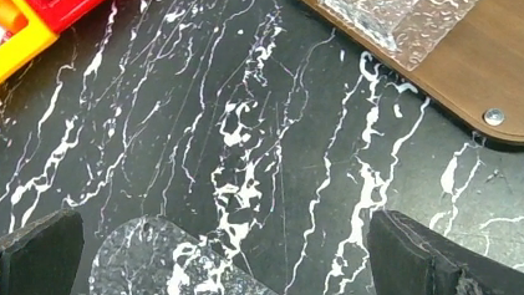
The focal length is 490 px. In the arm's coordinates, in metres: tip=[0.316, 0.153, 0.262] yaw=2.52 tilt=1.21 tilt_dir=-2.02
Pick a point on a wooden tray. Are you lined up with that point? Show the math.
Wooden tray: at (505, 59)
Where the gripper would land if lowered vertically: (367, 270)
Offset right in the image ≈ 0.110 m
Offset up in the image ≈ 0.137 m
Image right, in the arm's axes = (cos(yaw), sin(yaw)) = (cos(2.52), sin(2.52)) = (-0.813, 0.582)
Image up, in the arm's axes = (-sin(yaw), cos(yaw)) = (-0.582, -0.813)
Move = offset right × image right + offset up × image up = 0.110 × (-0.813, 0.582) + 0.137 × (-0.582, -0.813) = (-0.169, -0.047) m
New position = tip + move = (0.316, 0.153) + (-0.169, -0.047) = (0.147, 0.106) m
Length of the move = √((-0.169)² + (-0.047)²) = 0.175 m
Lined up (within 0.02 m)? 0.175 ≥ 0.02, so no
